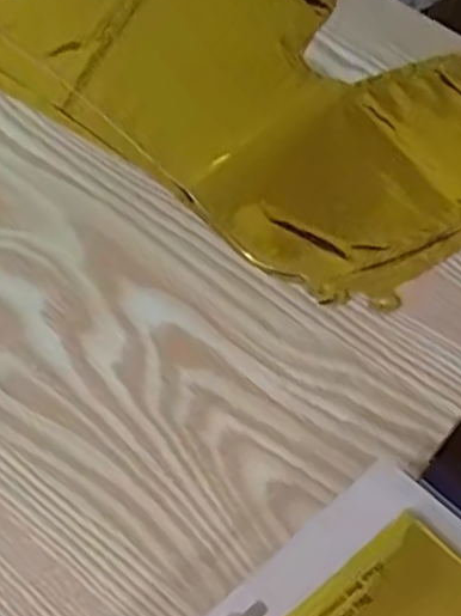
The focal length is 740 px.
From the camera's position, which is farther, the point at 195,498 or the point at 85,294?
the point at 85,294

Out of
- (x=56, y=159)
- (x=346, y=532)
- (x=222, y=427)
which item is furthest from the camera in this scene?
(x=56, y=159)

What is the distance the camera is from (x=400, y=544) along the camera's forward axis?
0.961 feet

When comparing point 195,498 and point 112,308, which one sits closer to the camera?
point 195,498

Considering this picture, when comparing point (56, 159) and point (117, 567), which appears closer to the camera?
point (117, 567)

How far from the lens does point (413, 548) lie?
11.56 inches

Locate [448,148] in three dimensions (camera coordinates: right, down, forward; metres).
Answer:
(0.129, -0.093, 0.443)

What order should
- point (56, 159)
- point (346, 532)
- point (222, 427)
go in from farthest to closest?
point (56, 159)
point (222, 427)
point (346, 532)

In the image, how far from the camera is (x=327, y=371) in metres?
0.367

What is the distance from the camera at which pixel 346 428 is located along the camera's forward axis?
352mm

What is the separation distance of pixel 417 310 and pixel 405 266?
0.029 meters

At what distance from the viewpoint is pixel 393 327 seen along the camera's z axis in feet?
1.254

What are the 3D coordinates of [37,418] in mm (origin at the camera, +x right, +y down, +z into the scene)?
(-91, 52, 350)

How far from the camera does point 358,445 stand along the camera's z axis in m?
0.348

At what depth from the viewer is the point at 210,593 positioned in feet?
1.020

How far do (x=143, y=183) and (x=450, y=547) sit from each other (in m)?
0.251

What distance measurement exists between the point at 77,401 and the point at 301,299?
0.410 ft

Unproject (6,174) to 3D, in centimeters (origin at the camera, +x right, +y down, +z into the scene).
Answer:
(-12.5, -7.4, 42.5)

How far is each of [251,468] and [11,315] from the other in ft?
0.470

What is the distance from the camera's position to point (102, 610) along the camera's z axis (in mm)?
308

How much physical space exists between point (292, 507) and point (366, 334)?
10.0 centimetres

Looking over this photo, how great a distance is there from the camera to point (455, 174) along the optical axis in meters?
0.436

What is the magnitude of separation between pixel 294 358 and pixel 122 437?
93 millimetres
